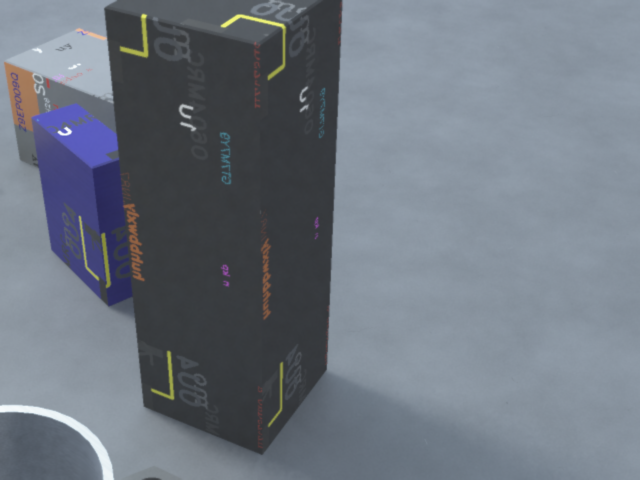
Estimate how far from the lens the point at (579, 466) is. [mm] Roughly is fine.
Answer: roughly 458 millimetres
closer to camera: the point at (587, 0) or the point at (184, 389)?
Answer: the point at (184, 389)
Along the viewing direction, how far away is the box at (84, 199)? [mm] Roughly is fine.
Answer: roughly 515 millimetres
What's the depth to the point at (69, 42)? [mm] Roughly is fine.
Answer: roughly 649 millimetres
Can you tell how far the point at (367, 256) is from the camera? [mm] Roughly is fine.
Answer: roughly 588 millimetres
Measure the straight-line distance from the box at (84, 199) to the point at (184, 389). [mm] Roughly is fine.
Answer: roughly 120 millimetres
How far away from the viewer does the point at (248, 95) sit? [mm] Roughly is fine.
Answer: roughly 356 millimetres
